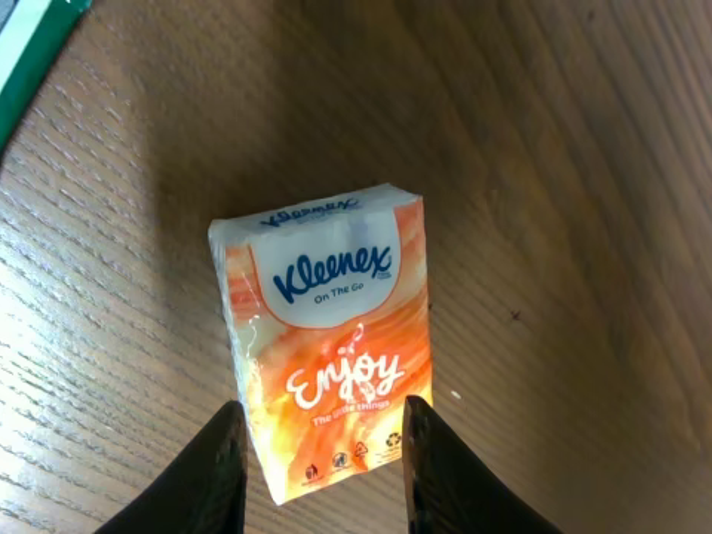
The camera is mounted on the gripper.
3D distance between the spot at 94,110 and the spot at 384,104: 7.5 cm
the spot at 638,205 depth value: 19.0 cm
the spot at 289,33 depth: 11.9 cm
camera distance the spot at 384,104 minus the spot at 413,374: 2.8 cm
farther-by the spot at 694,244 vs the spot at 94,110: 10.6 cm
